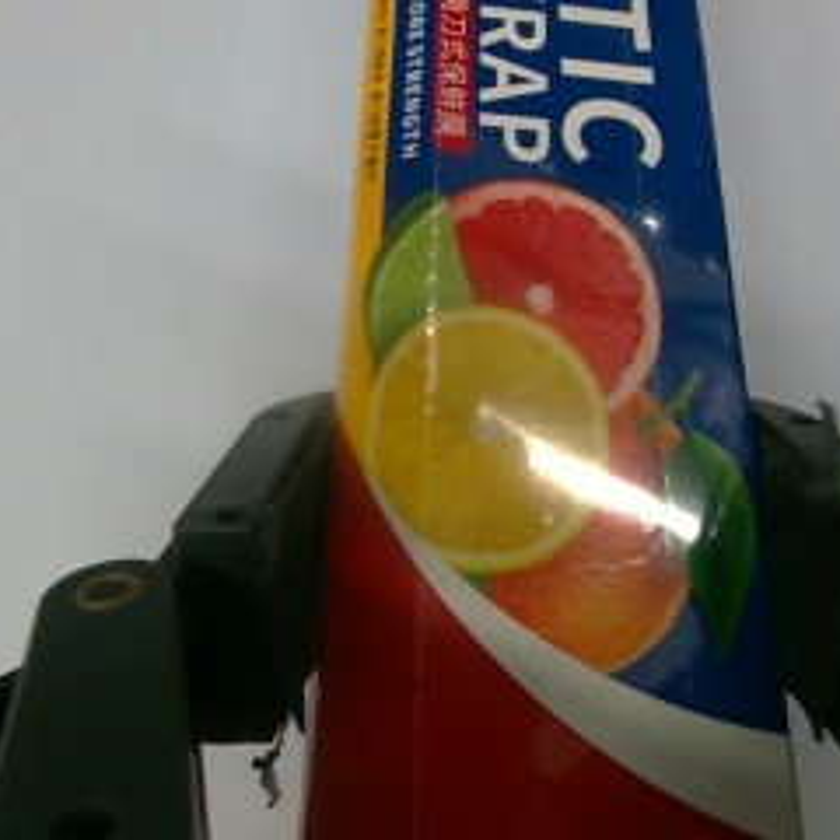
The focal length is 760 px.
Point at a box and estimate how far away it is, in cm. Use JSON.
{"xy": [551, 698], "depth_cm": 7.2}
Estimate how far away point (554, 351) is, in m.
0.084
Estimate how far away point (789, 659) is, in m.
0.081
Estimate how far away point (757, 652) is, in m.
0.076
